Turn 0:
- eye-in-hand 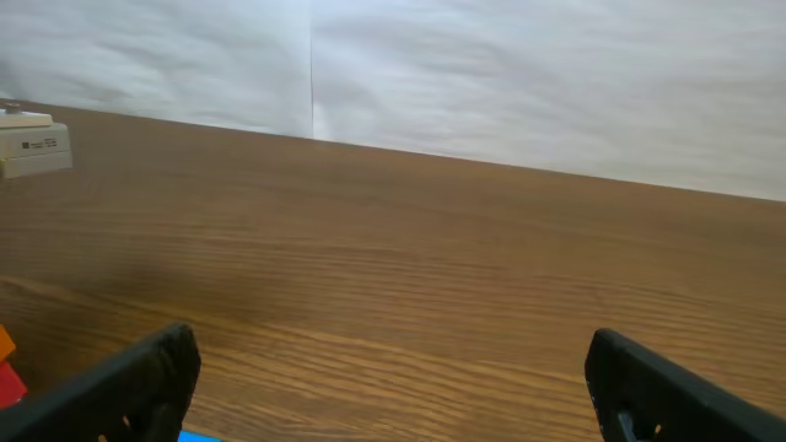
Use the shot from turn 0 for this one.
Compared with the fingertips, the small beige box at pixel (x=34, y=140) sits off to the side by 7in to the left.
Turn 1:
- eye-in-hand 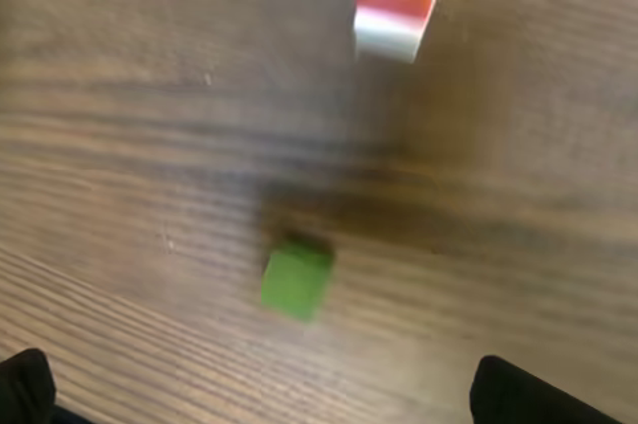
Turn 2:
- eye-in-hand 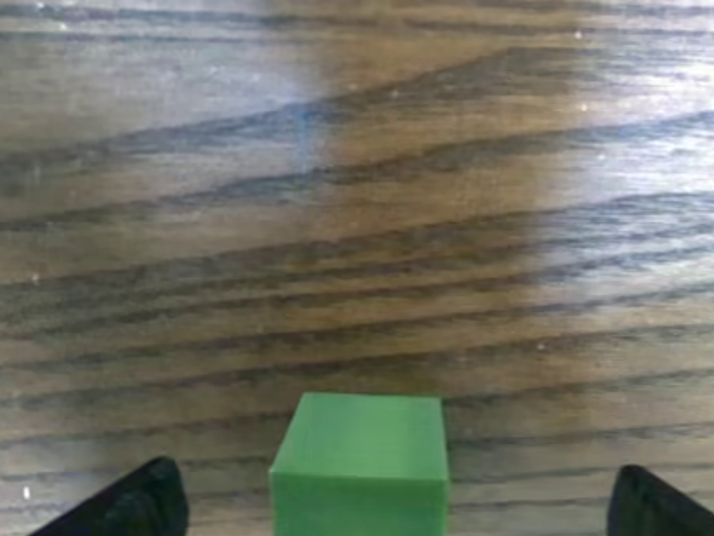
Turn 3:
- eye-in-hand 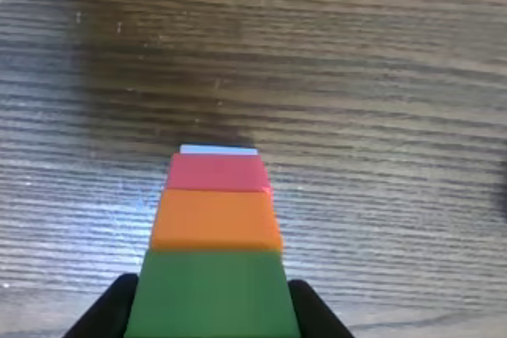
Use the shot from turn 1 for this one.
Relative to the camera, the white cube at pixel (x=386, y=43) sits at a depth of 7in.
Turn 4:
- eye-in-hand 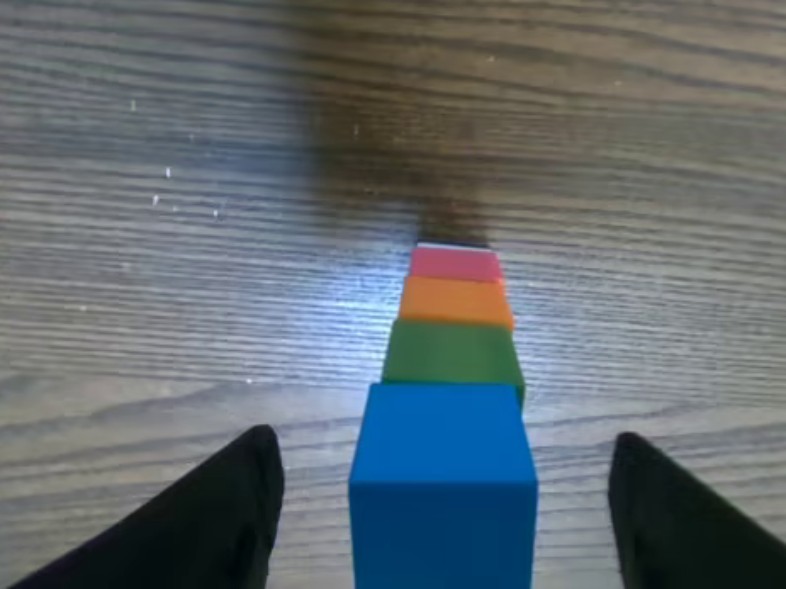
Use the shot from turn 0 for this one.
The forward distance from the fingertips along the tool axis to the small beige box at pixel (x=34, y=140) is 5in.
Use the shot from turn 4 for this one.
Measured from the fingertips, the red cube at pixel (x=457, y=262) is 3in away.
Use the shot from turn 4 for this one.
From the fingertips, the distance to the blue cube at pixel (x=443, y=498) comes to 1in.
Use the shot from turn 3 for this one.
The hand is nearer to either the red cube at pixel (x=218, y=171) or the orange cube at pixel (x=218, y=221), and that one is the orange cube.
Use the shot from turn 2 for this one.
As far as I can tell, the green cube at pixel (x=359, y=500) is 3in from the camera.
